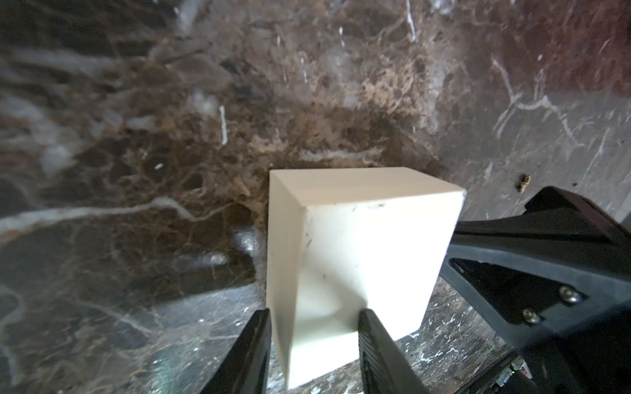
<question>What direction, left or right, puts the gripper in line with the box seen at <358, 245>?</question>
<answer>Easy: right.</answer>
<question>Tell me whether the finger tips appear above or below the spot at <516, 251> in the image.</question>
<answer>The finger tips appear below the spot at <516, 251> in the image.</answer>
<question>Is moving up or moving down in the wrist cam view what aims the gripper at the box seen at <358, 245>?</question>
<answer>I'd say up.</answer>
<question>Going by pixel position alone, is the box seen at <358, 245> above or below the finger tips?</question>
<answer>In the 2D image, the box seen at <358, 245> is above the finger tips.</answer>
